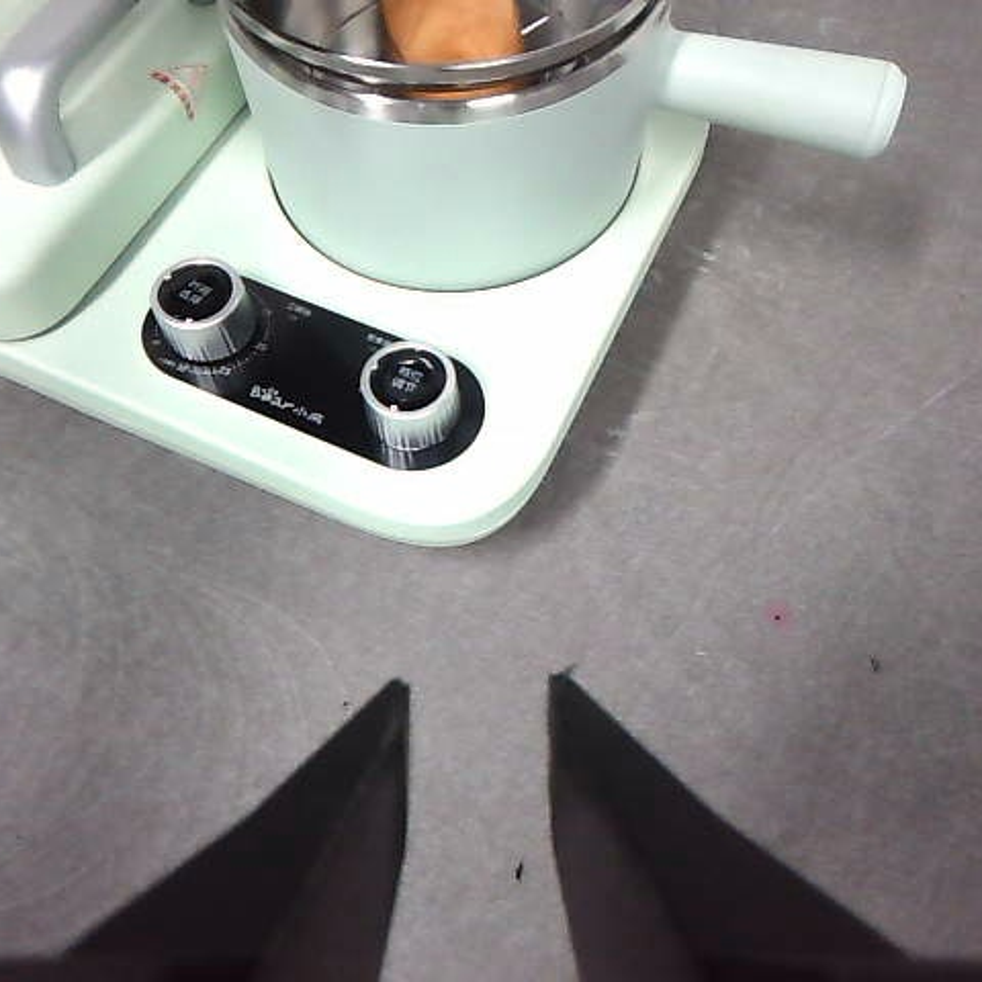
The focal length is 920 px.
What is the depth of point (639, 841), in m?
0.081
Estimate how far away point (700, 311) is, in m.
0.414
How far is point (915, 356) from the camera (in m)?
0.400
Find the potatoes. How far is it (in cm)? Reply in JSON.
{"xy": [455, 31], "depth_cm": 31.0}
